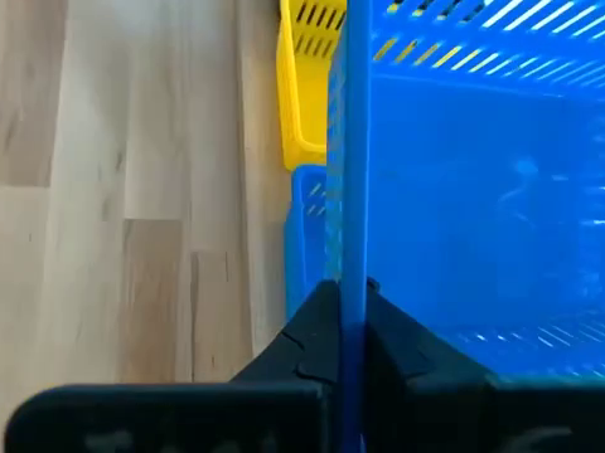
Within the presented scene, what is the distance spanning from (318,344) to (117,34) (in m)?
0.316

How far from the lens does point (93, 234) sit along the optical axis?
26.0 centimetres

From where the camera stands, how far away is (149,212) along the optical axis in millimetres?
277

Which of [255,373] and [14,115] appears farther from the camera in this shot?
[14,115]

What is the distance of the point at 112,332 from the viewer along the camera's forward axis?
0.819 feet

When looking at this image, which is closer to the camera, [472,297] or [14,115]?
[472,297]

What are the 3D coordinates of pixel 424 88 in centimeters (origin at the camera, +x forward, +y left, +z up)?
(18.2, -5.4, 6.2)

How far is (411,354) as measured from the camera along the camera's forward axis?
0.066 metres

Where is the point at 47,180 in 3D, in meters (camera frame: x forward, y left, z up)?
(0.258, 0.163, 0.029)

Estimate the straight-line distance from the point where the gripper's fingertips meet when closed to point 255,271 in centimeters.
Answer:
19.0

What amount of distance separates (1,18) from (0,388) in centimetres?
23.9

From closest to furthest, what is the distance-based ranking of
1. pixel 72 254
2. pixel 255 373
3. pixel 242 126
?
pixel 255 373
pixel 72 254
pixel 242 126

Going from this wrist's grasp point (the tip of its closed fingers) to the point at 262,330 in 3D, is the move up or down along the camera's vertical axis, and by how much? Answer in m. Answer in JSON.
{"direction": "down", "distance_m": 0.053}

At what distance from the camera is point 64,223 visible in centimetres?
25.6

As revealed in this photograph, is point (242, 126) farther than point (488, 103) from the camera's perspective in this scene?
Yes

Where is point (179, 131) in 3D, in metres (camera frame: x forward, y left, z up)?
(0.300, 0.090, 0.070)

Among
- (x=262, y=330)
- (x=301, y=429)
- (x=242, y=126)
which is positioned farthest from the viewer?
(x=242, y=126)

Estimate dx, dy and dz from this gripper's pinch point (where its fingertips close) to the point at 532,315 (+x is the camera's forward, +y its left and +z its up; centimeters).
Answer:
(8.9, -10.2, -2.4)

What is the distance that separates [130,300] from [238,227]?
0.288 ft

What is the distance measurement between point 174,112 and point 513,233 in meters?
0.240

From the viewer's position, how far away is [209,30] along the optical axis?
0.332 metres

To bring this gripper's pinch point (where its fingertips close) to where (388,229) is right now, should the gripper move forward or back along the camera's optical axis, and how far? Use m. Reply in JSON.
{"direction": "forward", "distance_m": 0.070}

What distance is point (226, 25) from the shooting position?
34.0 cm

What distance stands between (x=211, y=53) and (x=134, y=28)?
5.9 centimetres

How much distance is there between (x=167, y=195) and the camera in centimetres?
28.4

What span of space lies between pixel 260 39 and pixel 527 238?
267 mm

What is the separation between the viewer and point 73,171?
26.5 centimetres
